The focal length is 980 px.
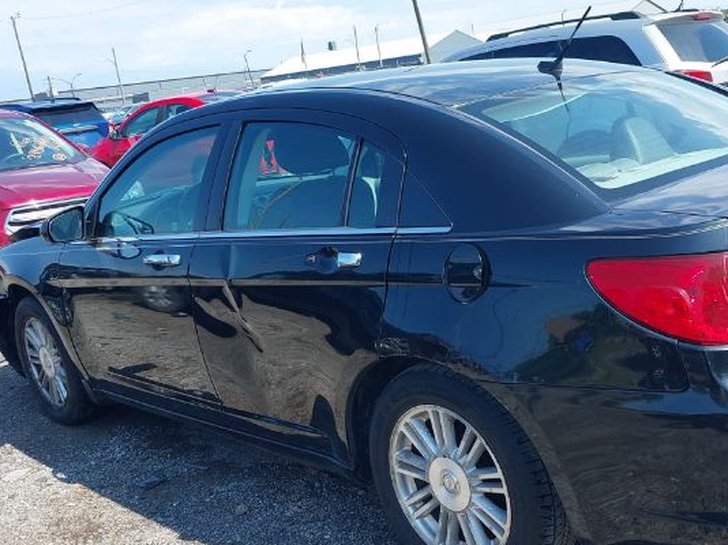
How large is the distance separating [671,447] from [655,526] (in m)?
0.28

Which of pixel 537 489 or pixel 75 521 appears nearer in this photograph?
pixel 537 489

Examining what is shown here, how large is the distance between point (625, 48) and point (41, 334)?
6.83 meters

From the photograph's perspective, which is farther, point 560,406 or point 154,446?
point 154,446

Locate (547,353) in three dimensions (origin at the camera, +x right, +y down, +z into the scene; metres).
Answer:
(0.51, 0.23, 2.70)

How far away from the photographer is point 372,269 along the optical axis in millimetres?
3235

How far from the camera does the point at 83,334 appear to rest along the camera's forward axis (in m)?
5.03

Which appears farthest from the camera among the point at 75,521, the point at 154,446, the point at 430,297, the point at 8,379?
the point at 8,379

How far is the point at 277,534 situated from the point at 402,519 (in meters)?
0.75

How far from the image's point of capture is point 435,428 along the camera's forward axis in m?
3.12

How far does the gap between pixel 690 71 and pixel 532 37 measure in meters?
2.02

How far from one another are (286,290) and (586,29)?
8.11 meters

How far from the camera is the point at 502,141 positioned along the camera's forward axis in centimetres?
310

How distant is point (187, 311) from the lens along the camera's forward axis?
4141mm

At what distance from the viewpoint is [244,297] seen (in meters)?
3.79

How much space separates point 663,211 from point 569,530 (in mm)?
1001

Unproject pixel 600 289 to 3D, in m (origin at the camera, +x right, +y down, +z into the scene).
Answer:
(0.64, 0.05, 2.61)

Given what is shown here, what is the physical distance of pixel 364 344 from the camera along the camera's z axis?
3.25 meters

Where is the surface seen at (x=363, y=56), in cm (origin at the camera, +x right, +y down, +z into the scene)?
(1, -1401, 6449)

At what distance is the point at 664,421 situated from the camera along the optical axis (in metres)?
2.49

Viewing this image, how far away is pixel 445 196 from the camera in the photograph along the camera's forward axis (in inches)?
122

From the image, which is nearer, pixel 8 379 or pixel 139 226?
pixel 139 226

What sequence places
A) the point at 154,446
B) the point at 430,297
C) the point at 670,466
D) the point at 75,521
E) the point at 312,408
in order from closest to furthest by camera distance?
the point at 670,466, the point at 430,297, the point at 312,408, the point at 75,521, the point at 154,446
